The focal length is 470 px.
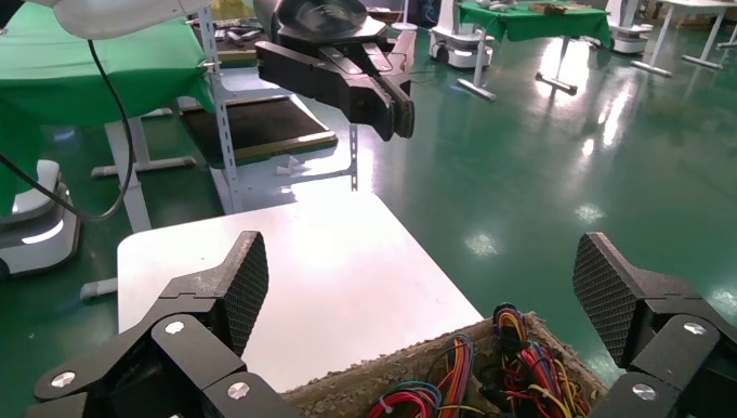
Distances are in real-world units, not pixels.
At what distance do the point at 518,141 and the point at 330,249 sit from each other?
7.484 ft

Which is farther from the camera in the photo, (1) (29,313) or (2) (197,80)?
(1) (29,313)

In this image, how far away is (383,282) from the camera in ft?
2.831

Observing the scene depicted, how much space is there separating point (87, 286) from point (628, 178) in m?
2.601

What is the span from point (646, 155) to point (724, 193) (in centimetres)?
47.5

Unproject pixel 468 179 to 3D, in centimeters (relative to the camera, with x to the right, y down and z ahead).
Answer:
(53.9, -16.0, 253.1)

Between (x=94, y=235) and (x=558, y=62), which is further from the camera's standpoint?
(x=558, y=62)

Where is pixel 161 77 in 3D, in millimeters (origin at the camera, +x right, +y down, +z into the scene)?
(-540, -344, 1261)

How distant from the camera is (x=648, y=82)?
381.9 centimetres

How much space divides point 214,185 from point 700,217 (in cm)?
234.0

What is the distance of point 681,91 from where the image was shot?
3652mm

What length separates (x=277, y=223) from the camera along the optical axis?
101.7cm

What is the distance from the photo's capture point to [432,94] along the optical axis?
141.35 inches

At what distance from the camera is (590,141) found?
292.3 cm

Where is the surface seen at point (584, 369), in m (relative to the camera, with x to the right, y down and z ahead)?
(0.190, 0.141, 0.402)

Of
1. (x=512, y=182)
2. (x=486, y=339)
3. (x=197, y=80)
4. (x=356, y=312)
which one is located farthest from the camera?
(x=512, y=182)

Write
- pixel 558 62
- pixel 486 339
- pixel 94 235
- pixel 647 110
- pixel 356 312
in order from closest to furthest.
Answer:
1. pixel 486 339
2. pixel 356 312
3. pixel 94 235
4. pixel 647 110
5. pixel 558 62

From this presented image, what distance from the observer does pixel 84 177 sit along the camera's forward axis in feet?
7.628

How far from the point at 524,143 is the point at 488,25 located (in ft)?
2.923

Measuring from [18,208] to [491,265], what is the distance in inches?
67.21

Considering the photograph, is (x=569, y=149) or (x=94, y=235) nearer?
(x=94, y=235)

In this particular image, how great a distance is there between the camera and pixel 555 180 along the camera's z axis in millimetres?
2517

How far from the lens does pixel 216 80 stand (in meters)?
1.359
